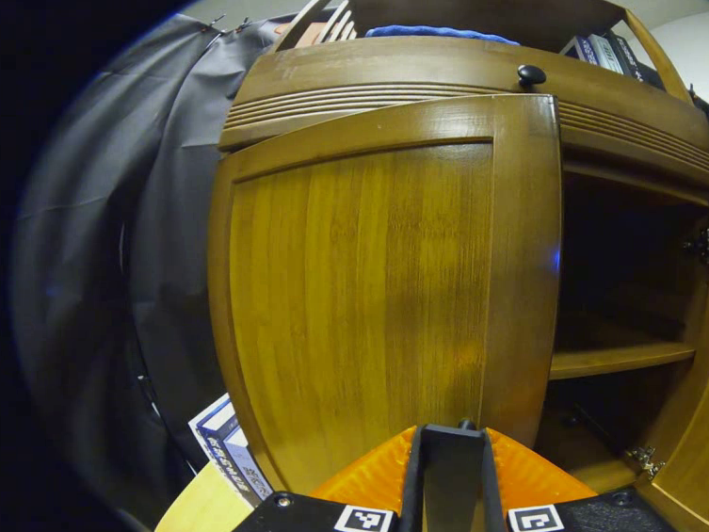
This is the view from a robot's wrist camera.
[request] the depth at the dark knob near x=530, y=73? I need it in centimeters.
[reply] 17.0 centimeters from the camera.
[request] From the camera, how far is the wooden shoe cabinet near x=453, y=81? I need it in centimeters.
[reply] The wooden shoe cabinet near x=453, y=81 sits about 19.5 centimeters away.
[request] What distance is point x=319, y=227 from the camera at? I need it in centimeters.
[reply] It's roughly 19.5 centimeters from the lens.
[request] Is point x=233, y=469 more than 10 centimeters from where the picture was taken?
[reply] yes
